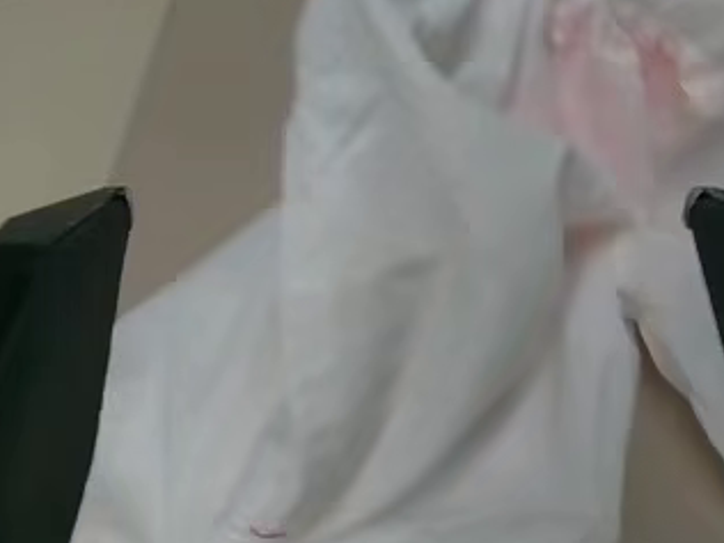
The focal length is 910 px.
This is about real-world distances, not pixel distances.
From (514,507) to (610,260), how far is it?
0.271 feet

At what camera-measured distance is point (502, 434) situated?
0.256 metres

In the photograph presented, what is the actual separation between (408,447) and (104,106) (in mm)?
240

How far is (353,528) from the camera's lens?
24.4cm

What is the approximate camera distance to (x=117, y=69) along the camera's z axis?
427mm

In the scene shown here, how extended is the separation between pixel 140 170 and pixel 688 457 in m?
0.236

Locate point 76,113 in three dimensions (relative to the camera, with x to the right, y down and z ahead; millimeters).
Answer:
(-133, -74, 411)

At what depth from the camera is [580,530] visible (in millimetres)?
238

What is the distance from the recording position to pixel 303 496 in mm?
252

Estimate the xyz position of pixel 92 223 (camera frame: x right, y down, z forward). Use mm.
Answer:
(-27, -5, 89)

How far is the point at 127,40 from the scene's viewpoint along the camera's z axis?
0.442 meters

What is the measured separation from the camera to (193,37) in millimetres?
430

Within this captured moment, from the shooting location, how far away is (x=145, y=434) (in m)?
0.277

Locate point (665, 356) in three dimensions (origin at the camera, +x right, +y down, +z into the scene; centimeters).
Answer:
(8.6, 2.4, 26.6)

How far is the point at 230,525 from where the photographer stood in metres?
0.254
